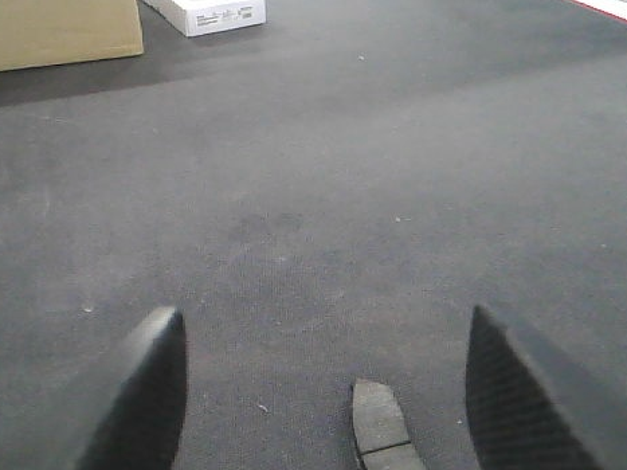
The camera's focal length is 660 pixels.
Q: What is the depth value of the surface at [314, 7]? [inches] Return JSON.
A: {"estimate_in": 46.4}
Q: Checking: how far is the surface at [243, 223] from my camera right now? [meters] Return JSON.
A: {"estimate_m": 0.621}
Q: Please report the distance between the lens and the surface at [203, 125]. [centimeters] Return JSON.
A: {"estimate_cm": 79.2}
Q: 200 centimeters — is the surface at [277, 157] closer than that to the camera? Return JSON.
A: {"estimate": true}
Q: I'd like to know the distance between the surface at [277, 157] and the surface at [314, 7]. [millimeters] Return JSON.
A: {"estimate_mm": 565}
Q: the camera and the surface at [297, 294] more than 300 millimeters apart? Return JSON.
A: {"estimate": true}
